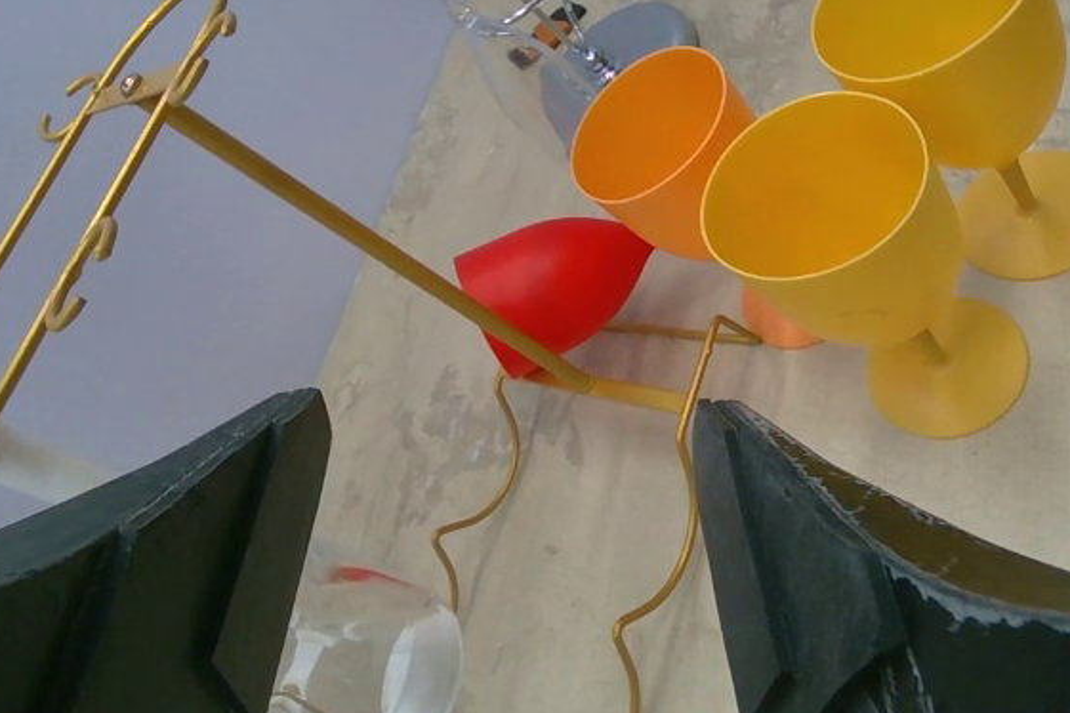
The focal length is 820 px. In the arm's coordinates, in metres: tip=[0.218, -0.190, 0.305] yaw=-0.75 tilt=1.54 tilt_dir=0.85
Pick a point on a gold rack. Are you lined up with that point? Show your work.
Gold rack: at (159, 92)
Going straight down, the gripper lands at: (996, 697)
Gap right in the image: about -0.123 m
Gap up in the image: about 0.149 m
Image right, in the arm's axes = (cos(yaw), sin(yaw)) = (cos(-0.75), sin(-0.75)) = (0.732, -0.682)
Image up, in the arm's axes = (-sin(yaw), cos(yaw)) = (0.682, 0.732)
Move = gap right * image right + gap up * image up = -0.123 * (0.732, -0.682) + 0.149 * (0.682, 0.732) = (0.012, 0.193) m
Target = tip + move = (0.218, -0.190) + (0.012, 0.193) = (0.230, 0.003) m
Distance to move = sqrt(0.012^2 + 0.193^2) = 0.193 m
Lined up (within 0.02 m)? 0.193 >= 0.02, so no
